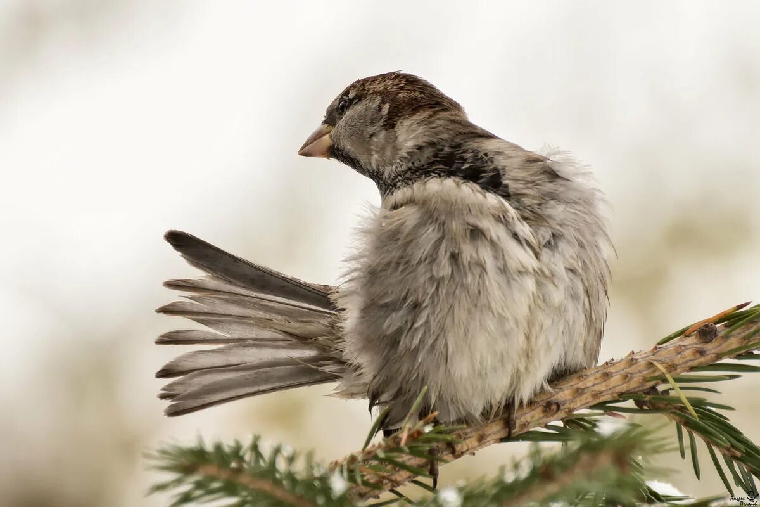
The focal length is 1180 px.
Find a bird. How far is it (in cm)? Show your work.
Pixel: (410, 273)
Edges: (159, 372), (608, 205)
Apparent span = √((608 - 159)² + (372 - 205)²) = 479 px
True span ≈ 9.4 cm
Depth = focal length · true span / apparent span = 1180 · 9.4 / 479 = 23.2 cm
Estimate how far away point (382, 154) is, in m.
0.261
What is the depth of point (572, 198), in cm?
23.5
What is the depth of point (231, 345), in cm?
24.4
